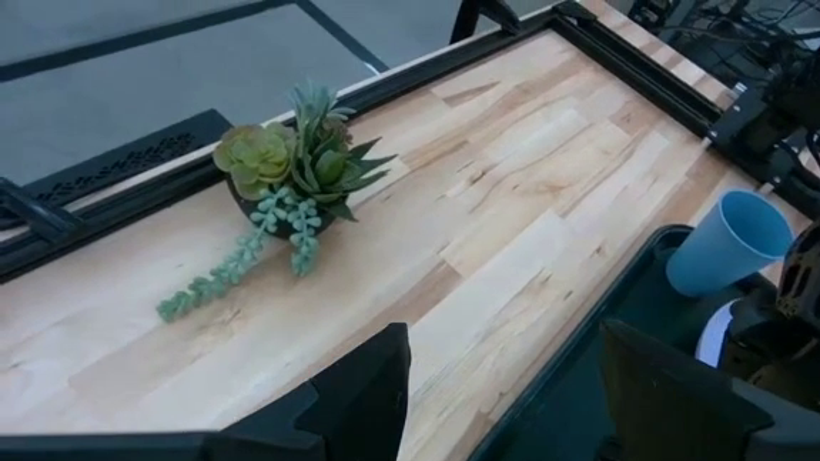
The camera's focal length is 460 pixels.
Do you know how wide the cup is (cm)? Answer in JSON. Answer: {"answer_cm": 6.6}
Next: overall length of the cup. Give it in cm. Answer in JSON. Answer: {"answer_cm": 11.9}
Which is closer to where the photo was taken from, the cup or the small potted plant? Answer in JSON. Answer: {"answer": "small potted plant"}
